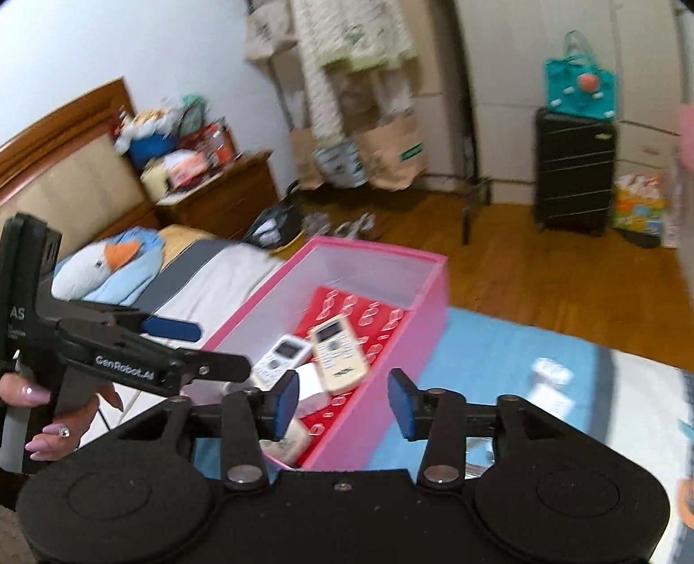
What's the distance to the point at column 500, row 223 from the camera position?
The point at column 500, row 223 sits about 55.5 inches away.
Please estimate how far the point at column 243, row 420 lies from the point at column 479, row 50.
Straight line: 61.9 inches.
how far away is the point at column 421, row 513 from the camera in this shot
Estimated at 1.7 inches.
